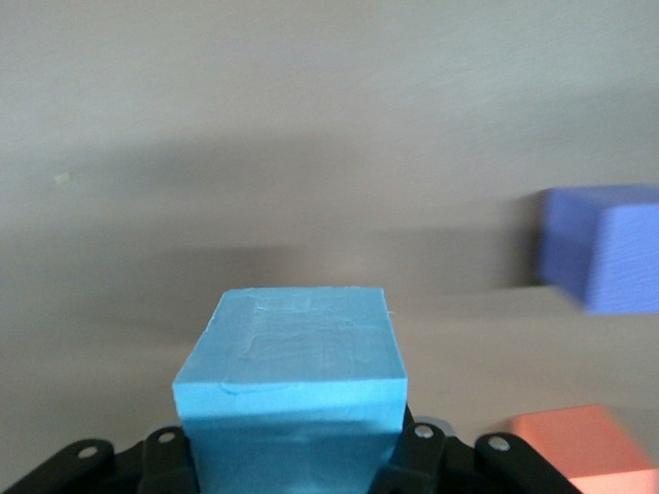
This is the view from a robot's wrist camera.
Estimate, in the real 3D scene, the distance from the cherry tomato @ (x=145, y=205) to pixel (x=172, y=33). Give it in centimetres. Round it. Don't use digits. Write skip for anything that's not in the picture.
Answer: skip
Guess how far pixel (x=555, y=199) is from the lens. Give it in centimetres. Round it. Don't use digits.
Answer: Twenty-five centimetres.
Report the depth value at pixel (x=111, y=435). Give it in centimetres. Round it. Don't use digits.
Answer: Thirty-three centimetres.
